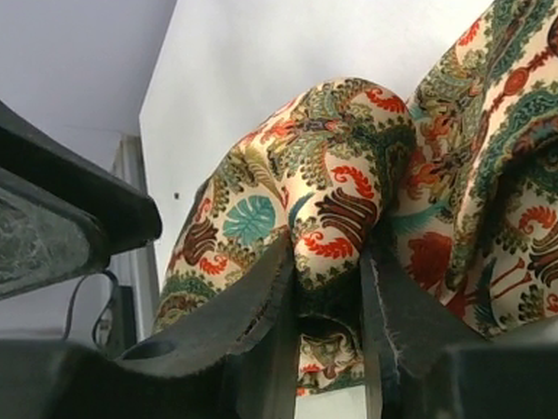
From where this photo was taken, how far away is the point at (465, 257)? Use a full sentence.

The point at (465, 257) is at a depth of 5.0 in.

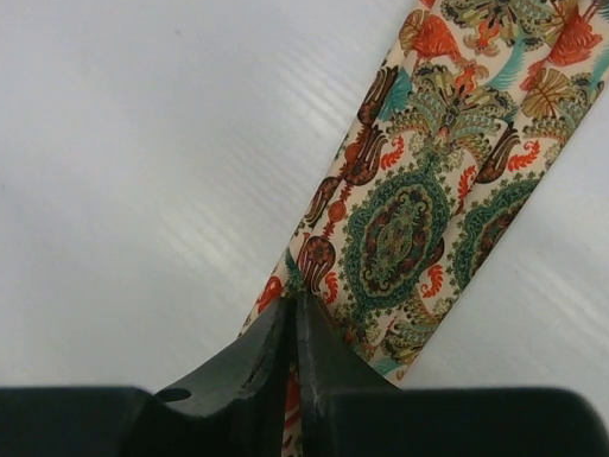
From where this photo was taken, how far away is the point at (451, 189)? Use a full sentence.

The point at (451, 189) is at a depth of 5.4 in.

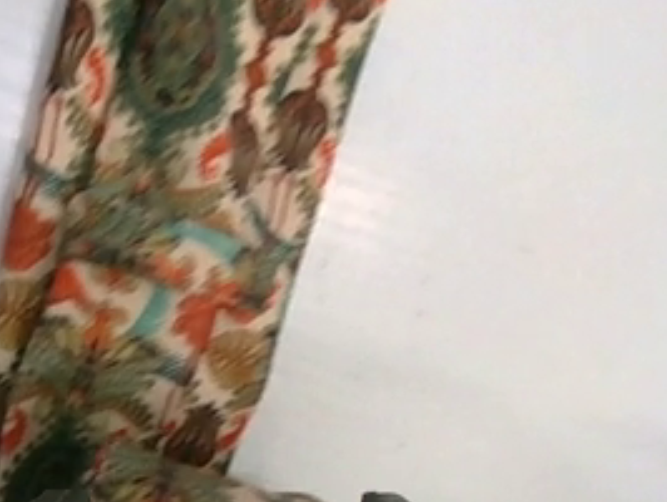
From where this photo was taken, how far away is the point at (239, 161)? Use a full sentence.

The point at (239, 161) is at a depth of 8.2 in.

